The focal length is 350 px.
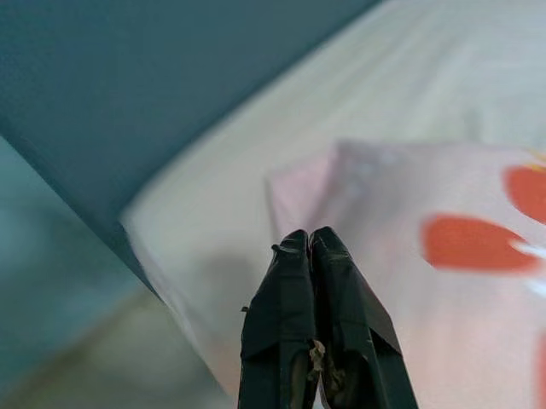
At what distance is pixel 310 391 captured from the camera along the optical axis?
0.217 ft

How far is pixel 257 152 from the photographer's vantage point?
1.499 feet

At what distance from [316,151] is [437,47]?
1.006 feet

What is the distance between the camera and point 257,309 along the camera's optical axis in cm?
7.4

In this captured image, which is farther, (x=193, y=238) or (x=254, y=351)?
(x=193, y=238)

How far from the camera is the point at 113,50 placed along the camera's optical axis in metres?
0.376

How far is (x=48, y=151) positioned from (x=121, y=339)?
63.4cm

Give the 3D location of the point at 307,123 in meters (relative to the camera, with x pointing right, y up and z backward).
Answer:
(0.043, 0.107, -0.481)

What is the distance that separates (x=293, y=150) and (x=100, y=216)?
0.897 ft

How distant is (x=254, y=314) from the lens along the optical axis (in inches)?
2.87

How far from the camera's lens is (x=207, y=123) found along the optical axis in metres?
0.517

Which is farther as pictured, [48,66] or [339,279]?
[48,66]

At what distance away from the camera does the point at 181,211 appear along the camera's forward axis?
16.13 inches

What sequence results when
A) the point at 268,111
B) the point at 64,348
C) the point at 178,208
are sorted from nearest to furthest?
the point at 178,208
the point at 268,111
the point at 64,348

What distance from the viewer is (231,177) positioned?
433mm

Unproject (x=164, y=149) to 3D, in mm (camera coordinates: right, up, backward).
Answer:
(-153, 73, -486)

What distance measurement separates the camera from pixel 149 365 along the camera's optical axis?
33.41 inches

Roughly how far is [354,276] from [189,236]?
0.328 m

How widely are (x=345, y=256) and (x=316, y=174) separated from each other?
0.940 feet

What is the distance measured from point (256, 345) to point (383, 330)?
25mm

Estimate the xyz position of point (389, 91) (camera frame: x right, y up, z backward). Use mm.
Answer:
(163, 159, -507)

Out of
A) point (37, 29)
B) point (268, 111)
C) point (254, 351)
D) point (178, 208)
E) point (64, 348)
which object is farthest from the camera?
point (64, 348)
